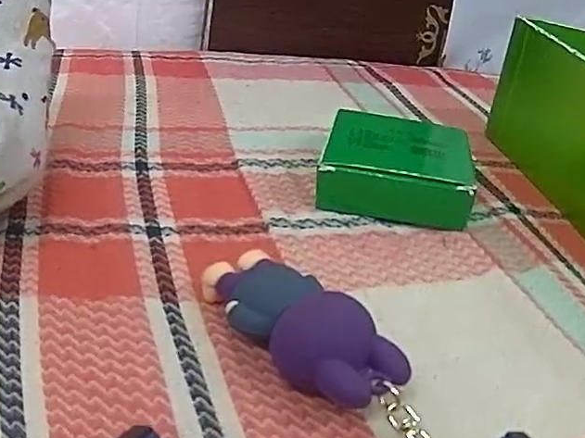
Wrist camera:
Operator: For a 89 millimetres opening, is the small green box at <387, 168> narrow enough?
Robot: Yes.
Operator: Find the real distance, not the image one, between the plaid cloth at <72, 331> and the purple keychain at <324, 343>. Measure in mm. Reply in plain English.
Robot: A string stretched from the plaid cloth at <72, 331> to the purple keychain at <324, 343> would measure 71 millimetres.
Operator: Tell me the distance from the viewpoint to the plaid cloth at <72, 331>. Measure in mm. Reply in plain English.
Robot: The depth of the plaid cloth at <72, 331> is 184 millimetres.
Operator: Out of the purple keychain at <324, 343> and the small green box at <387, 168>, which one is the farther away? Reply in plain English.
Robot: When the purple keychain at <324, 343> and the small green box at <387, 168> are compared by camera distance, the farther is the small green box.
